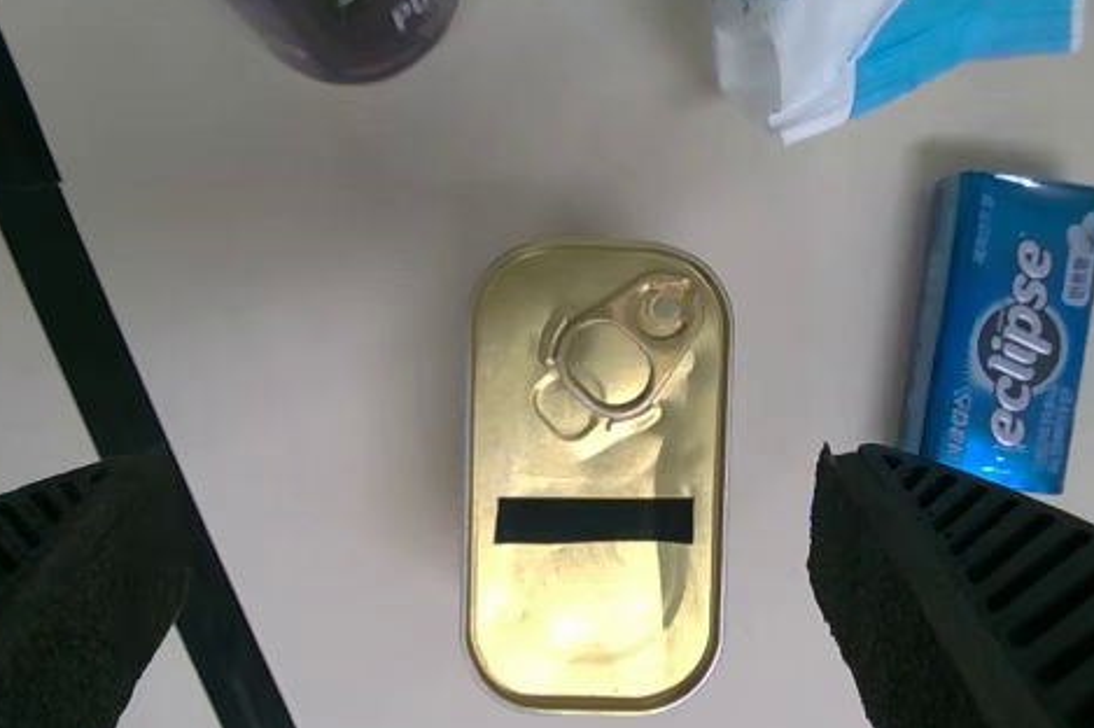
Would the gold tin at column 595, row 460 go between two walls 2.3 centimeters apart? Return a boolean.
False

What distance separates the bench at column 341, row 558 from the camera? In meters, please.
Roughly 0.243 meters.

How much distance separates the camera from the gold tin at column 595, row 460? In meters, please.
The depth is 0.185 meters.

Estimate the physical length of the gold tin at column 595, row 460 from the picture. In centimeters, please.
Probably 9.5 centimeters.

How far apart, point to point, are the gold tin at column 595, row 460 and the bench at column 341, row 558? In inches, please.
Straight line: 3.6 inches.

